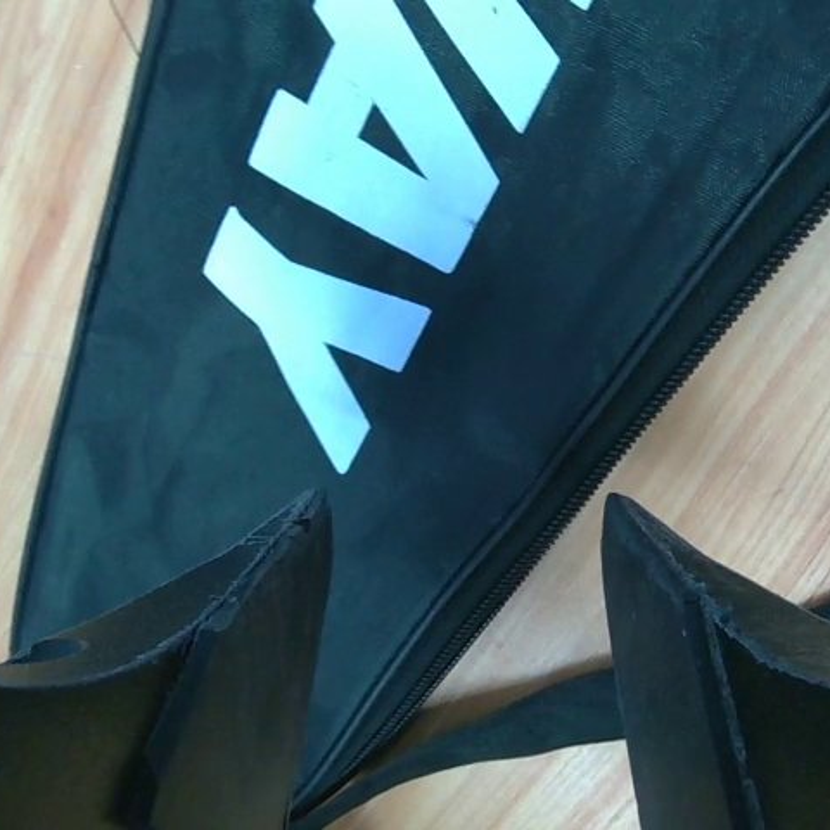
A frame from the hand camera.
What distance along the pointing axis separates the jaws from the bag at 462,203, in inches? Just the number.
2.0
